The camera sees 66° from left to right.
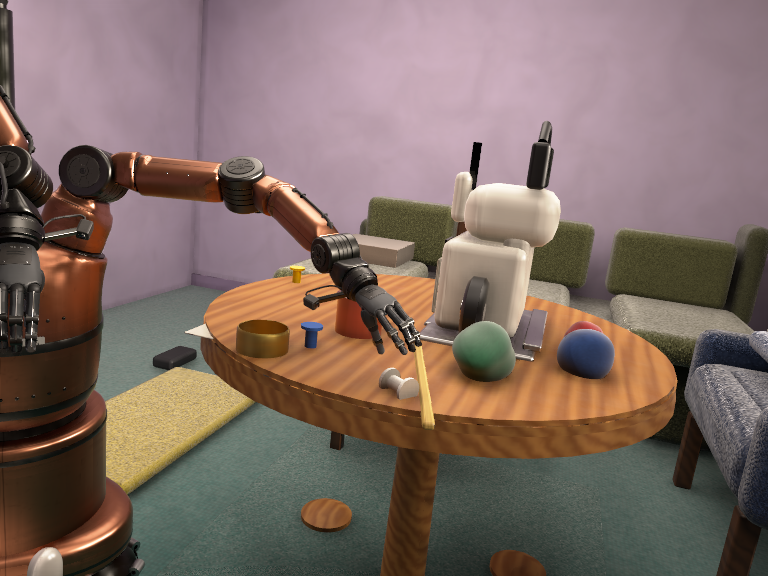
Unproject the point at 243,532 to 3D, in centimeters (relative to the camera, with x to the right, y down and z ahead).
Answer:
(-41.7, 72.6, 176.5)

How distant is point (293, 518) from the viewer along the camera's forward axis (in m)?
1.857

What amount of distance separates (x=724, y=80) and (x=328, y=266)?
3.242m

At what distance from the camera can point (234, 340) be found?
46.39 inches

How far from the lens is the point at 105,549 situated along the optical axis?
1.324m

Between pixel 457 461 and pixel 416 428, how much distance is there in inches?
57.82

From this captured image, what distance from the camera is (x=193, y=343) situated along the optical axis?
10.913ft

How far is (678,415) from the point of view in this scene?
2631mm

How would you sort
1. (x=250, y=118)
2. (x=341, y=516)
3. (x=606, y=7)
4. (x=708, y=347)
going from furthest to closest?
(x=250, y=118) > (x=606, y=7) > (x=708, y=347) > (x=341, y=516)

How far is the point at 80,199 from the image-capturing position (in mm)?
1230

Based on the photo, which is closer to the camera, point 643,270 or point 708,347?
point 708,347

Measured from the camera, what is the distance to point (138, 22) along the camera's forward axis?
3.626 meters

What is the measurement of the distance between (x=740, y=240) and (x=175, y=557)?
317.5cm

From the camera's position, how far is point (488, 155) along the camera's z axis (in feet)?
12.433

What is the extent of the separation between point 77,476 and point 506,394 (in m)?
0.944

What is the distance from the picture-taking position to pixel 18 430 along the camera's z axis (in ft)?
3.989

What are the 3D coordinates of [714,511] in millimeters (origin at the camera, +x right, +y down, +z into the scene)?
(1209, 818, 2175)

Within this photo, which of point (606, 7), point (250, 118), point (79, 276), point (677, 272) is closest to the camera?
point (79, 276)

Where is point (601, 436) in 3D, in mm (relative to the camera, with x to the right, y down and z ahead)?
(367, 251, 1004)

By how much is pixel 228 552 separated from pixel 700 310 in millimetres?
2484

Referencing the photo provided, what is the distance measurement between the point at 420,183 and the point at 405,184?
0.103 meters
